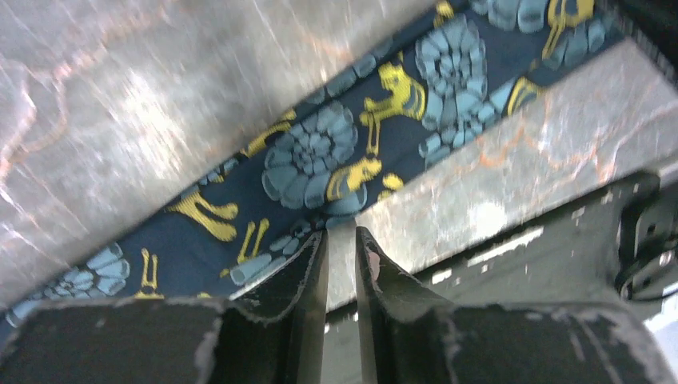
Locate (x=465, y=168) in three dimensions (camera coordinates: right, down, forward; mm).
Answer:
(56, -11, 159)

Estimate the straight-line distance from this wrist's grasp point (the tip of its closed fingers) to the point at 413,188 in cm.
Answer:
4.0

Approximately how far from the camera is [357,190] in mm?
144

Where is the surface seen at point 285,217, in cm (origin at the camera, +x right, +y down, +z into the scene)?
(-2.4, 1.0, 14.0)

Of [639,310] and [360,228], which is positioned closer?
[360,228]

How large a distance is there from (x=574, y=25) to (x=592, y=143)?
0.210 feet

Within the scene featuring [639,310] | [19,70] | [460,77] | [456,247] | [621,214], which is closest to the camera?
[19,70]

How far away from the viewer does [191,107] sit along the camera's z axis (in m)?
0.121

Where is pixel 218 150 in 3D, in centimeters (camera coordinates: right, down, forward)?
(-4.7, -1.6, 12.8)

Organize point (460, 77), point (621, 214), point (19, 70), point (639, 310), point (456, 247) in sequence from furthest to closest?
point (639, 310)
point (621, 214)
point (456, 247)
point (460, 77)
point (19, 70)

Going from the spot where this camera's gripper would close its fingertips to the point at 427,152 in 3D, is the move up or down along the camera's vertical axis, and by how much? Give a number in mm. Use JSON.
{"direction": "up", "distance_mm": 36}

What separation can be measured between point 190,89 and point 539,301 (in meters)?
0.213

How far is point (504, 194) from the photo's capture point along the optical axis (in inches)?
6.70

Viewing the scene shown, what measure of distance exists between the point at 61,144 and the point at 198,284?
0.069m

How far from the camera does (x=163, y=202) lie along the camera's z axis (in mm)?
130

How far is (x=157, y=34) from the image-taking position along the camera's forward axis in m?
0.111

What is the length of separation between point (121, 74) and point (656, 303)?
0.326m

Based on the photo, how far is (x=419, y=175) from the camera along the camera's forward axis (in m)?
0.150

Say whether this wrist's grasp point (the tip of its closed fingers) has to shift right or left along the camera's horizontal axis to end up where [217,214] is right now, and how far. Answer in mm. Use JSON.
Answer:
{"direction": "left", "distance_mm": 47}

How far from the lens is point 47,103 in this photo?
11.0 cm

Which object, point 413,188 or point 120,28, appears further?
point 413,188

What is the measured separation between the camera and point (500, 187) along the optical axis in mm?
168

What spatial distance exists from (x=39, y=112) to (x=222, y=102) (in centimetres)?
5.6

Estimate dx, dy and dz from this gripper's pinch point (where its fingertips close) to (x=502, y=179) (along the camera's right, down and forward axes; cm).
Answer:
(7.9, -2.5, 1.8)

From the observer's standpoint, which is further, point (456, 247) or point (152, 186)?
point (456, 247)

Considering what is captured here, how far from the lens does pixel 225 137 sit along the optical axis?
0.127 meters

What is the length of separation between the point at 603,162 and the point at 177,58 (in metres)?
0.205
